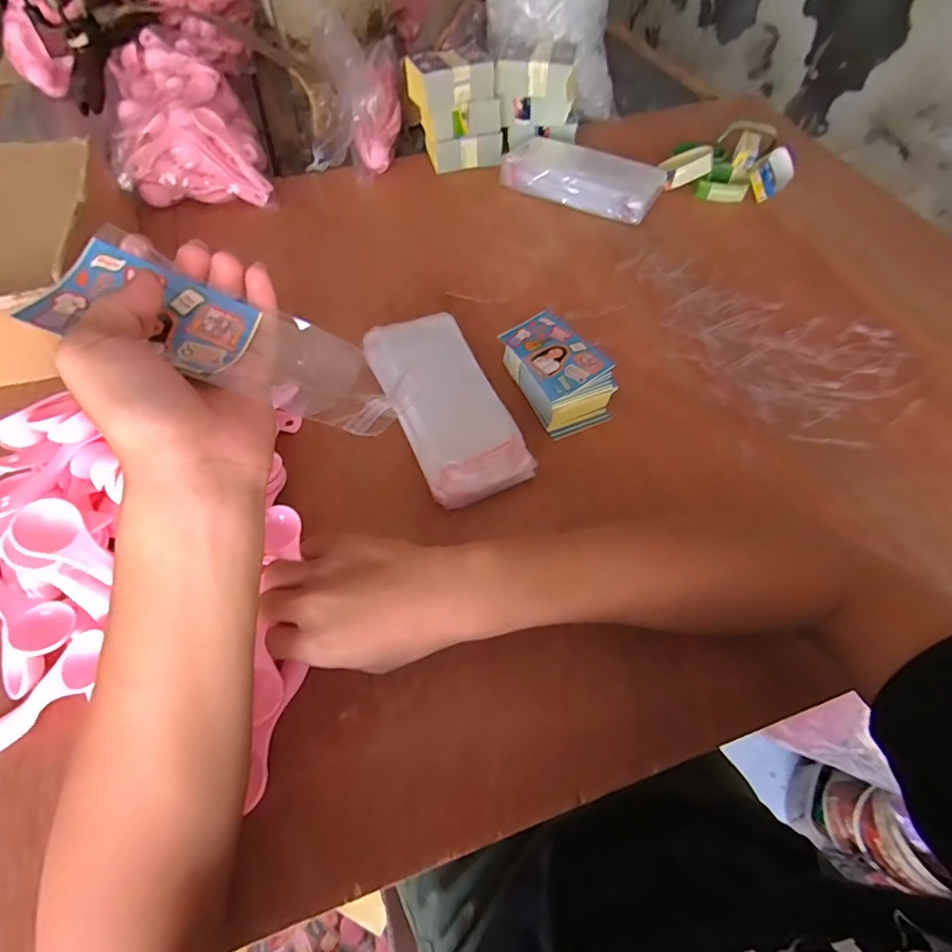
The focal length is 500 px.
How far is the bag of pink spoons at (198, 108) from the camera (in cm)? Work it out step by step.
Opposite edges: (154, 28), (156, 207)
Actual size ≈ 23.8 cm
Apparent size = √((156 − 154)² + (207 − 28)²) = 179 px
Distance from the camera = focal length × actual size ÷ apparent size = 500 × 23.8 ÷ 179 = 66.5 cm
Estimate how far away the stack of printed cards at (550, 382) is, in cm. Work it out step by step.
Opposite edges: (531, 317), (600, 423)
Actual size ≈ 11.5 cm
Apparent size = √((600 − 531)² + (423 − 317)²) = 126 px
Distance from the camera = focal length × actual size ÷ apparent size = 500 × 11.5 ÷ 126 = 45.6 cm
